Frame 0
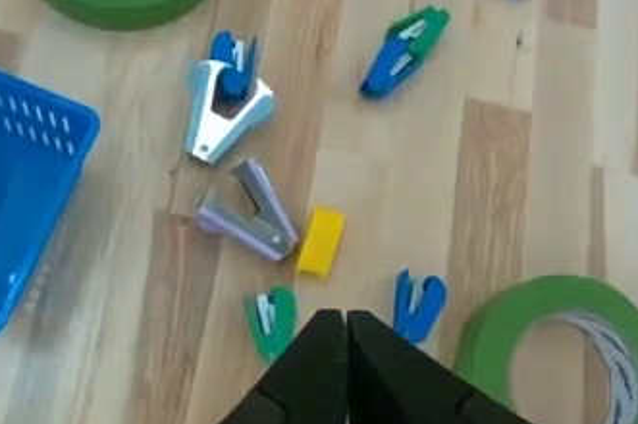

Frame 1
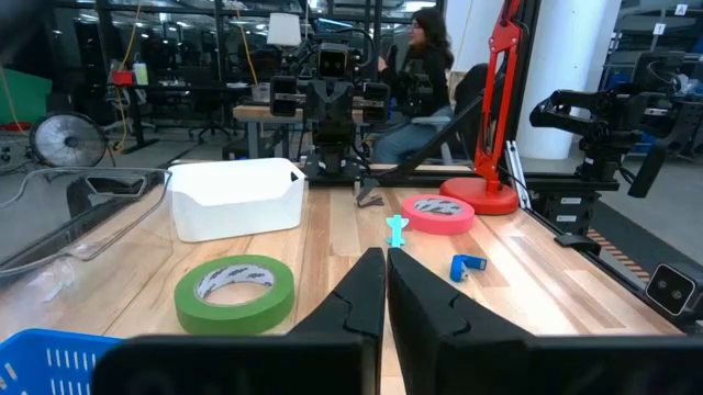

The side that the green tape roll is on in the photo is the left.
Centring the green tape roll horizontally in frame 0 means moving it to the right.
